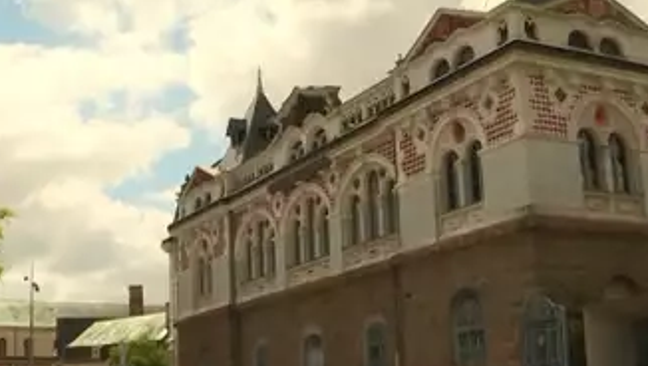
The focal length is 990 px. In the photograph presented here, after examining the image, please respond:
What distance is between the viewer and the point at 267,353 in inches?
1544

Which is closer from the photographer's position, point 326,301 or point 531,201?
point 531,201

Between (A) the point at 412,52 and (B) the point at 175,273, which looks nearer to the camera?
(A) the point at 412,52

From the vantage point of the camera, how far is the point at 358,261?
33321 millimetres

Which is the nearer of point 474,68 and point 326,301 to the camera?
point 474,68

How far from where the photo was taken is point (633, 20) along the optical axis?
30354mm

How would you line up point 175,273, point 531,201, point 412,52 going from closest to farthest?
point 531,201 → point 412,52 → point 175,273

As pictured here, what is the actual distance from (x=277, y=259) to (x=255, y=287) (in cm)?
235

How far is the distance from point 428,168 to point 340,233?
223 inches

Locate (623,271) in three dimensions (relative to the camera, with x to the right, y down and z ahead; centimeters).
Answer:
(810, 241, 2726)

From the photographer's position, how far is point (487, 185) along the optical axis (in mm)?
27503

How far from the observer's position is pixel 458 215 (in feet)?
94.0

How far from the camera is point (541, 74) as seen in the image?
2733 cm

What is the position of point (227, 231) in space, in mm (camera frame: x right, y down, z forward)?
(-4254, 2150, 43517)

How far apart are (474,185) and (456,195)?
86 centimetres

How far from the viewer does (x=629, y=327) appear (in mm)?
25642

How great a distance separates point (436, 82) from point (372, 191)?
5.45 meters

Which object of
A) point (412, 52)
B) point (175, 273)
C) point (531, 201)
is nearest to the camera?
point (531, 201)

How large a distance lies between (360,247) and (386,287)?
231 centimetres

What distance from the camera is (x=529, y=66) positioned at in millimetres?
27051

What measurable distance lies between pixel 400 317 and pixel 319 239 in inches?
273

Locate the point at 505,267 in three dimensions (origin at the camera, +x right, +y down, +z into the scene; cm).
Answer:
(479, 224, 2638)

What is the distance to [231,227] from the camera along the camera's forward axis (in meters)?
43.3
